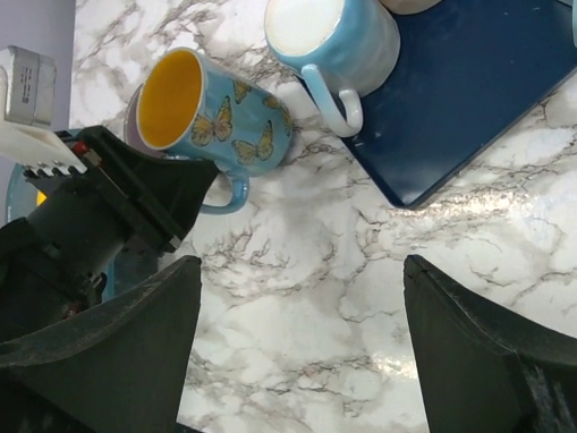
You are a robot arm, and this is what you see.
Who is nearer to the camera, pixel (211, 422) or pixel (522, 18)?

Pixel (522, 18).

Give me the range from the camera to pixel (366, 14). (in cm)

32.5 cm.

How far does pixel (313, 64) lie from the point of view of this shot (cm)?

33.2 cm.

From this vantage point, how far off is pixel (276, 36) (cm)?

34.6 cm.

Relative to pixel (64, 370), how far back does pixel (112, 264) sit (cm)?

42.1 cm.

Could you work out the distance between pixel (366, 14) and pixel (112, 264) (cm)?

36.1 cm.

